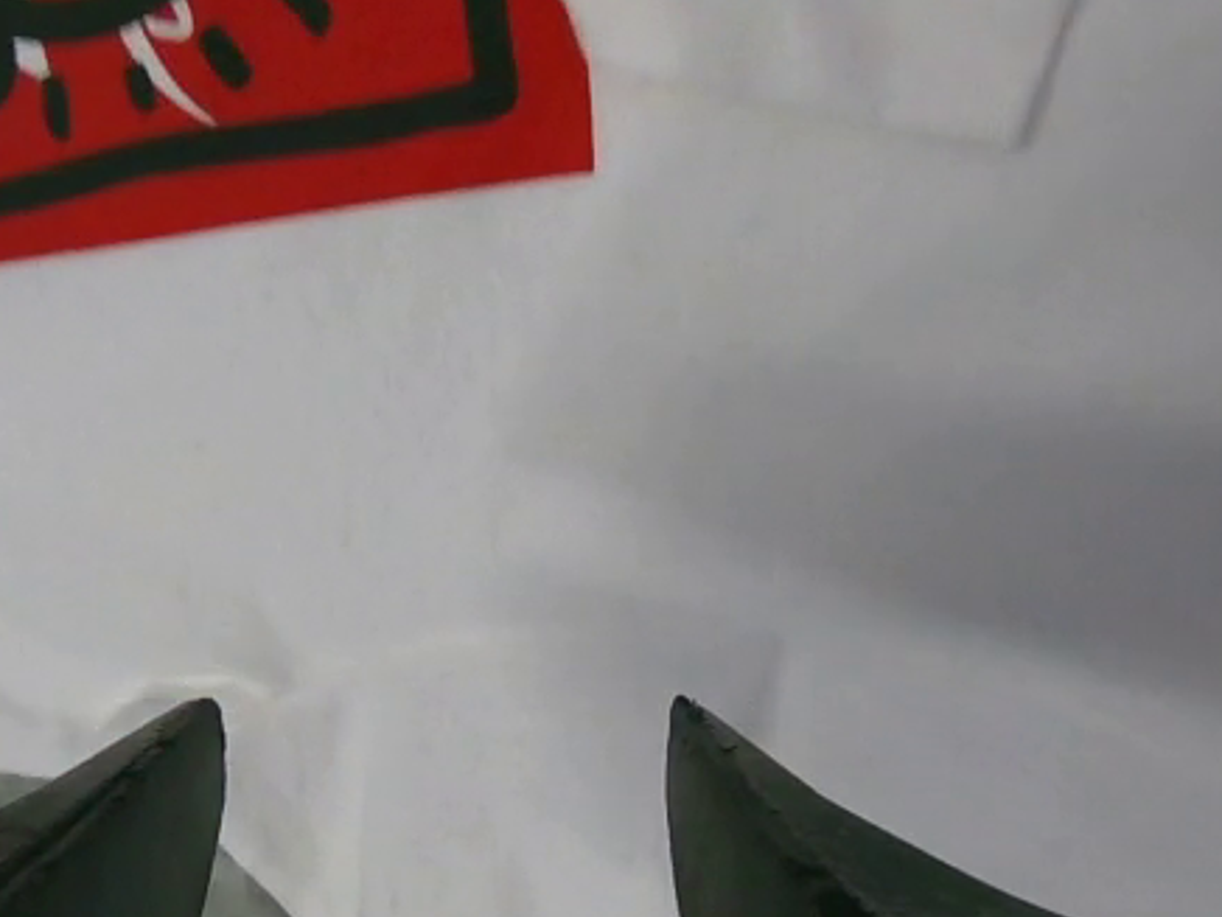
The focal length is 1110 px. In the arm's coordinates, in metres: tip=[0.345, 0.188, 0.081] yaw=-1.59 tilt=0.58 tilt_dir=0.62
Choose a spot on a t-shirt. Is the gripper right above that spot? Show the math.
T-shirt: at (435, 346)
Spot straight below the gripper: (581, 559)
Error right in the image ≈ -0.028 m
Error up in the image ≈ 0.037 m
Image right, in the arm's axes = (cos(yaw), sin(yaw)) = (cos(-1.59), sin(-1.59)) = (-0.019, -1.000)
Image up, in the arm's axes = (-sin(yaw), cos(yaw)) = (1.000, -0.019)
Move = error right * image right + error up * image up = -0.028 * (-0.019, -1.000) + 0.037 * (1.000, -0.019) = (0.038, 0.027) m
Target = tip + move = (0.345, 0.188) + (0.038, 0.027) = (0.383, 0.215) m
Distance to move = sqrt(0.038^2 + 0.027^2) = 0.047 m
Lined up (within 0.02 m)? 0.047 >= 0.02, so no
